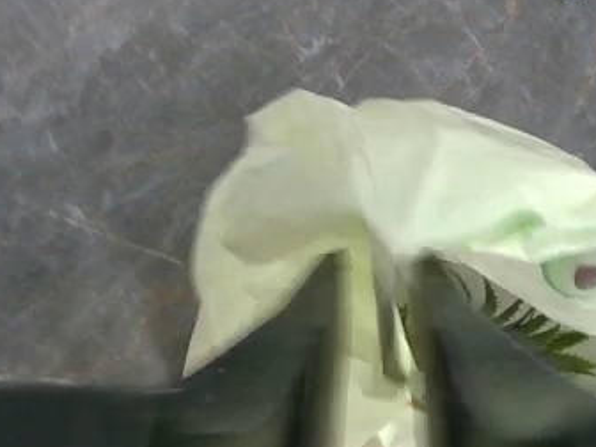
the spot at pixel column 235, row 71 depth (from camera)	18 inches
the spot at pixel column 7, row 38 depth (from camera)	16 inches
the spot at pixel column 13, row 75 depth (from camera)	15 inches
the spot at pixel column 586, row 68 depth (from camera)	23 inches
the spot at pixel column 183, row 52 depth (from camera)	17 inches
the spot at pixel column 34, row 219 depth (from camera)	15 inches
